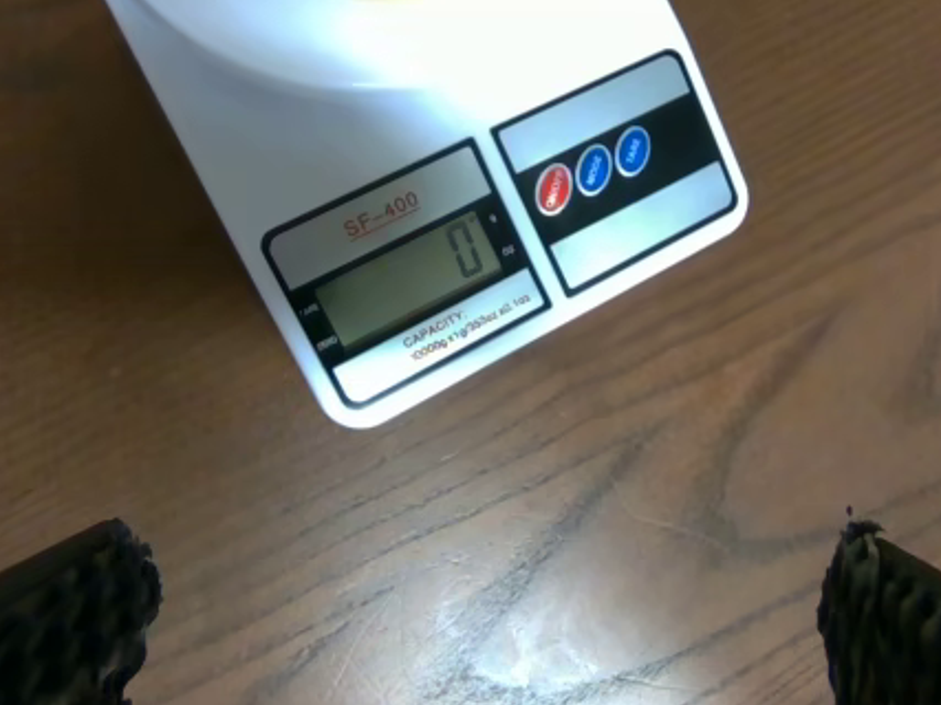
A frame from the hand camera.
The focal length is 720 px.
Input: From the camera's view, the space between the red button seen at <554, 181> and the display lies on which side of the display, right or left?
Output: Right
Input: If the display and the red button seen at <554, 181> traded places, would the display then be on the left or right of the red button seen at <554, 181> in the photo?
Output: Right
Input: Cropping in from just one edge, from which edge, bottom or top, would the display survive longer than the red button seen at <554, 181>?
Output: Top
